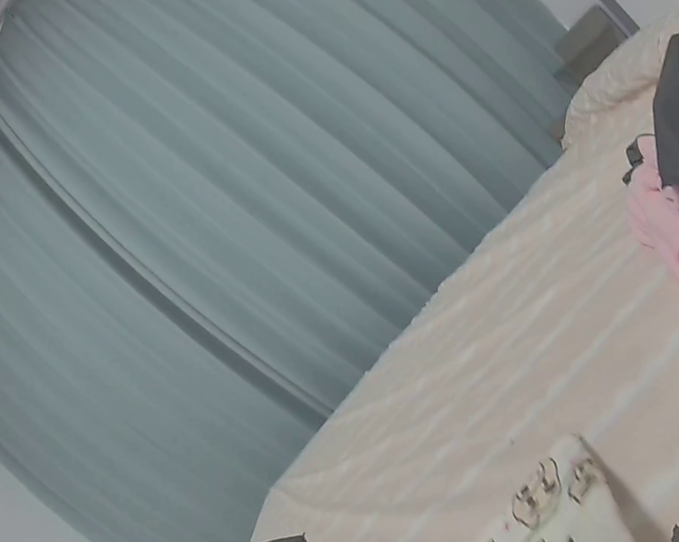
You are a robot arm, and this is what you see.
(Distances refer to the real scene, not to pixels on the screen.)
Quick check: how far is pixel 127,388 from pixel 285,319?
78.3 centimetres
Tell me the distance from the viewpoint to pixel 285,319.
144.4 centimetres
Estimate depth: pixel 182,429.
156.4 centimetres
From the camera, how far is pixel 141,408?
158.3 centimetres
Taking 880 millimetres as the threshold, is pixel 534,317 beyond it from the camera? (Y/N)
N
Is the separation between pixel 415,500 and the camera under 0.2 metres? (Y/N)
N
